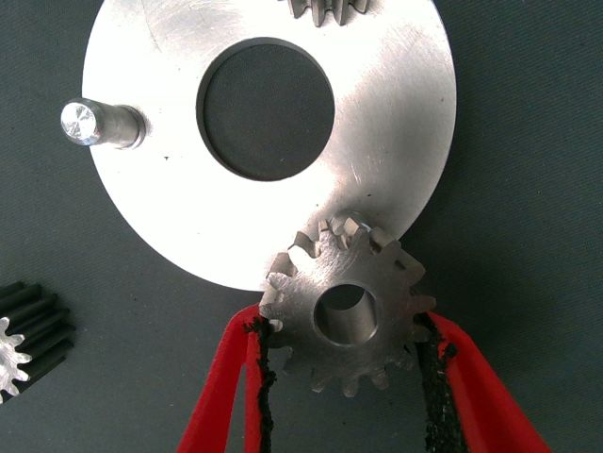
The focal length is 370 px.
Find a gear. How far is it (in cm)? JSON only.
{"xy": [350, 315], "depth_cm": 9.8}
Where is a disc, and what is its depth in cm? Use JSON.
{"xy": [395, 123], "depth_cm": 12.9}
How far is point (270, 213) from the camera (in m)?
0.137
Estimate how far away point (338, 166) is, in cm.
13.3
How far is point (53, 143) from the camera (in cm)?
14.1
